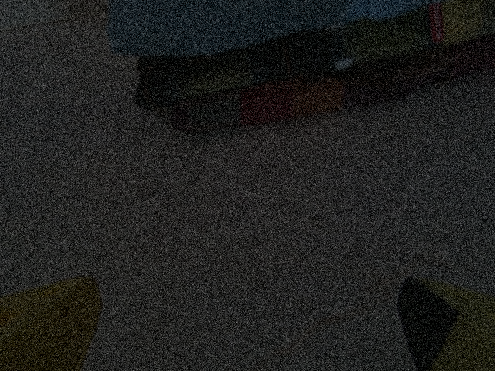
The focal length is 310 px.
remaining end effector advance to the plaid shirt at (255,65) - 14 cm
